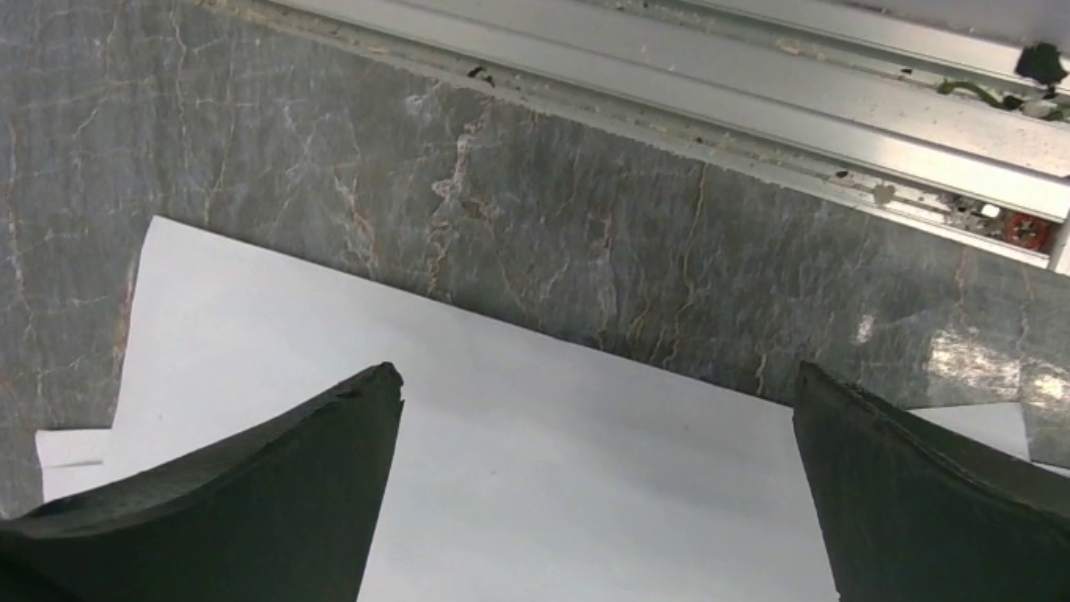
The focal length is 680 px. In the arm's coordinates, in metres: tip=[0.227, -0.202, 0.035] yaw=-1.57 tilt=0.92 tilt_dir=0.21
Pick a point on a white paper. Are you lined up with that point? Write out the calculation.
White paper: at (600, 546)
Going straight down, the gripper lands at: (624, 367)
Error right in the picture: about -0.007 m
Error up in the picture: about -0.047 m
Picture right, in the arm's axes = (cos(yaw), sin(yaw)) = (cos(-1.57), sin(-1.57)) = (0.001, -1.000)
Picture up, in the arm's axes = (-sin(yaw), cos(yaw)) = (1.000, 0.001)
Move = error right * picture right + error up * picture up = -0.007 * (0.001, -1.000) + (-0.047) * (1.000, 0.001) = (-0.047, 0.007) m
Target = tip + move = (0.227, -0.202) + (-0.047, 0.007) = (0.180, -0.195) m
Length of the move = sqrt((-0.047)^2 + 0.007^2) = 0.048 m
Lined up (within 0.02 m)? 0.048 >= 0.02, so no
